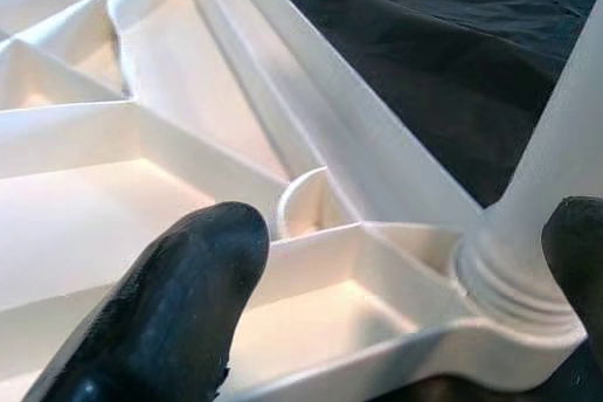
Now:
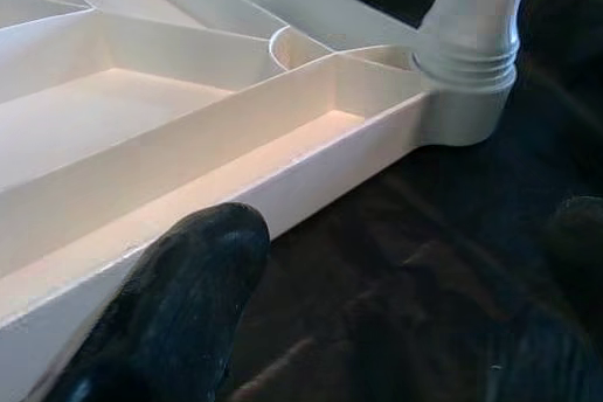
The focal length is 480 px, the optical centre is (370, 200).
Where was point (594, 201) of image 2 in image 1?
on the gripper
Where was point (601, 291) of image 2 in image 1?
on the gripper
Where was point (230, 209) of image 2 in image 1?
on the gripper
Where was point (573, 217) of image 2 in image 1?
on the gripper
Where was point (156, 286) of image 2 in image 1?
on the gripper
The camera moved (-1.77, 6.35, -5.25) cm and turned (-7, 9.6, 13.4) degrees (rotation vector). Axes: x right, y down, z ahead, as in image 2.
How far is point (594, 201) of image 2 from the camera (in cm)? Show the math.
In image 1: it moves with the camera, so can't triangulate
Estimated depth ≈ 9.2 cm
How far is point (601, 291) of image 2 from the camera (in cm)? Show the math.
In image 1: it moves with the camera, so can't triangulate
Estimated depth ≈ 8.3 cm
